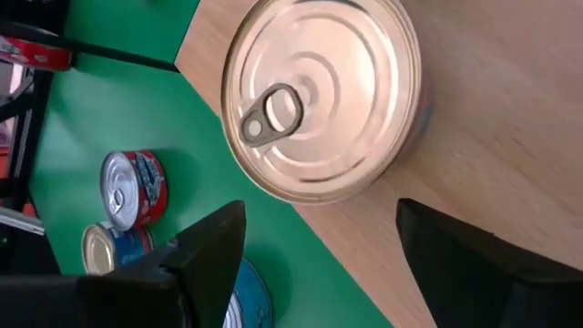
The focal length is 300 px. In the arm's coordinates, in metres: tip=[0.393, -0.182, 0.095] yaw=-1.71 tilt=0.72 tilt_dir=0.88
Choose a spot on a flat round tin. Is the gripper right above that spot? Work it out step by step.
Flat round tin: at (321, 96)
Going straight down, the gripper lands at: (369, 200)
Error right in the image: about -0.003 m
Error up in the image: about 0.044 m
Image right, in the arm's axes = (cos(yaw), sin(yaw)) = (cos(-1.71), sin(-1.71)) = (-0.139, -0.990)
Image up, in the arm's axes = (-sin(yaw), cos(yaw)) = (0.990, -0.139)
Move = error right * image right + error up * image up = -0.003 * (-0.139, -0.990) + 0.044 * (0.990, -0.139) = (0.044, -0.003) m
Goal = tip + move = (0.393, -0.182) + (0.044, -0.003) = (0.437, -0.185) m
Distance to move = sqrt(0.044^2 + (-0.003)^2) = 0.044 m
Lined up (within 0.02 m)? 0.044 >= 0.02, so no
